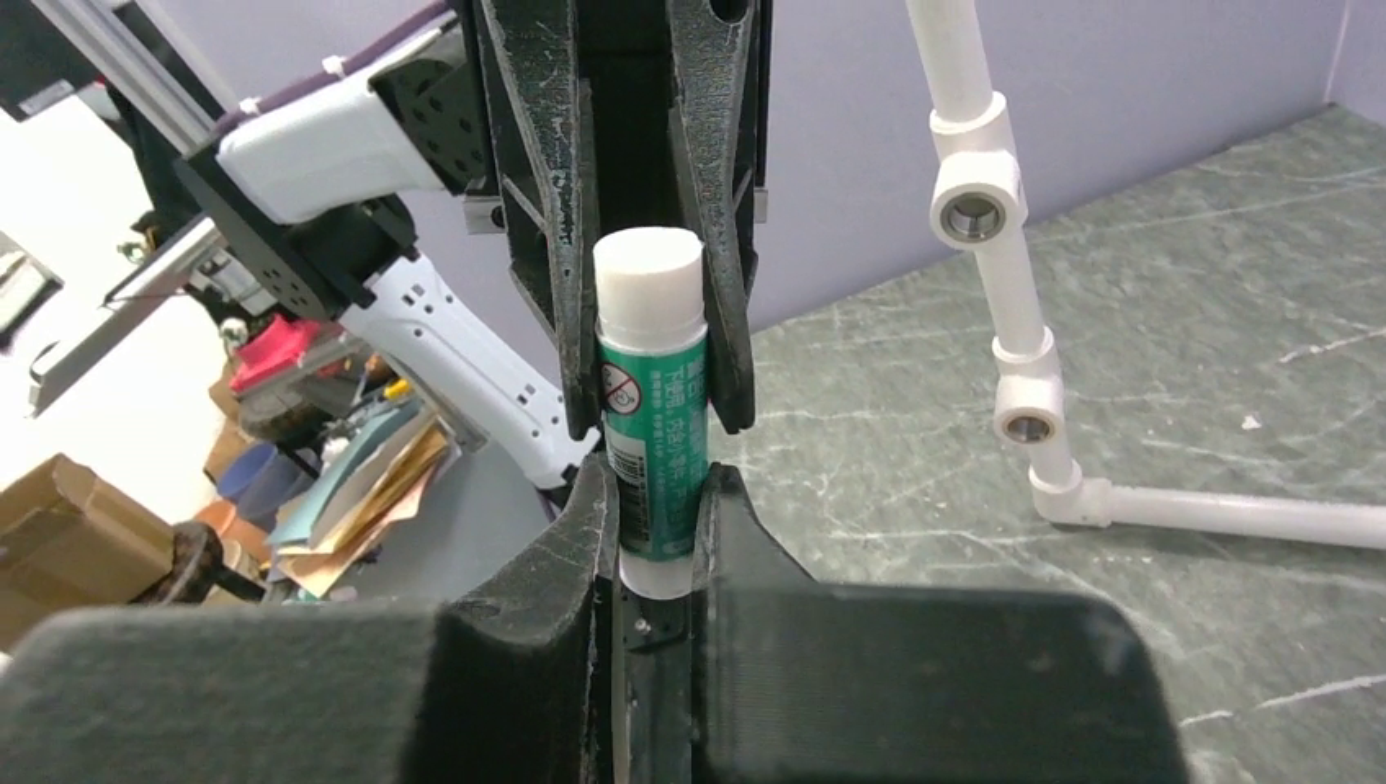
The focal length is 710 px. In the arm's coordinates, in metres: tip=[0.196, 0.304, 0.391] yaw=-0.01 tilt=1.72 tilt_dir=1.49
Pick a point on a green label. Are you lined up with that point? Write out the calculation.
Green label: at (651, 384)
Going straight down, the gripper lands at: (678, 477)
Gap right in the image ≈ 0.011 m (measured parallel to the ground, though from here the point appears left of the landing spot)
Gap up in the image ≈ -0.013 m (measured parallel to the ground, though from here the point appears above the landing spot)
Image right, in the arm's axes = (cos(yaw), sin(yaw)) = (cos(-0.01), sin(-0.01)) = (1.000, -0.010)
Image up, in the arm's axes = (-sin(yaw), cos(yaw)) = (0.010, 1.000)
Move = gap right * image right + gap up * image up = 0.011 * (1.000, -0.010) + (-0.013) * (0.010, 1.000) = (0.011, -0.013) m
New position = tip + move = (0.196, 0.304) + (0.011, -0.013) = (0.207, 0.291) m
Length of the move = sqrt(0.011^2 + (-0.013)^2) = 0.017 m
Lined up (within 0.02 m)? 0.017 < 0.02, so yes
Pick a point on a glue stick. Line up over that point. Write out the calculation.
Glue stick: at (648, 260)
Going straight down, the gripper lands at: (678, 477)
Gap right in the image ≈ 0.019 m (measured parallel to the ground, though from here the point appears left of the landing spot)
Gap up in the image ≈ -0.006 m (measured parallel to the ground, though from here the point appears above the landing spot)
Image right, in the arm's axes = (cos(yaw), sin(yaw)) = (cos(-0.01), sin(-0.01)) = (1.000, -0.010)
Image up, in the arm's axes = (-sin(yaw), cos(yaw)) = (0.010, 1.000)
Move = gap right * image right + gap up * image up = 0.019 * (1.000, -0.010) + (-0.006) * (0.010, 1.000) = (0.019, -0.006) m
New position = tip + move = (0.196, 0.304) + (0.019, -0.006) = (0.215, 0.298) m
Length of the move = sqrt(0.019^2 + (-0.006)^2) = 0.01992 m
Already lined up (within 0.02 m)? 0.01992 < 0.02, so yes
